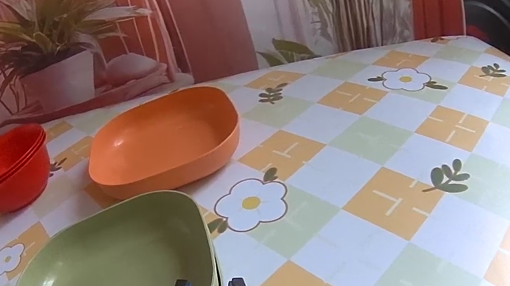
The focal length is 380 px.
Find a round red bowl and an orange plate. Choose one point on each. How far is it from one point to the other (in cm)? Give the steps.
Round red bowl: pixel (11, 194), depth: about 35.9 cm
Orange plate: pixel (170, 142), depth: about 39.1 cm
Difference across the image: about 17.3 cm
Depth difference = 39.1 - 35.9 = 3.2 cm
Total distance = sqrt(difference across the image^2 + depth difference^2) = sqrt(17.3^2 + 3.2^2) = 17.6 cm
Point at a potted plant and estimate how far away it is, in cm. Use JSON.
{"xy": [48, 48], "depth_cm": 56.9}
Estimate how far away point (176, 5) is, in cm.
54.5
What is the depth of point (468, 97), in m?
0.31
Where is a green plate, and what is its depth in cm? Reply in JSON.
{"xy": [128, 254], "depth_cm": 21.1}
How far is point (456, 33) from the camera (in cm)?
52.5
